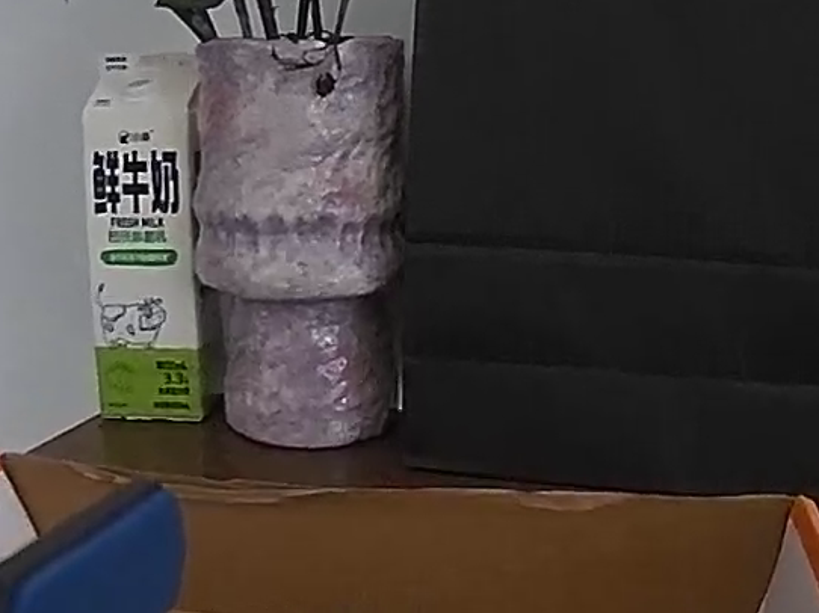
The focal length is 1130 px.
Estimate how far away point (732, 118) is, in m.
0.569
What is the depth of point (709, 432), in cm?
59.0
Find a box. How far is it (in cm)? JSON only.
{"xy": [135, 127], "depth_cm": 66.2}
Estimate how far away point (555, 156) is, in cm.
59.6
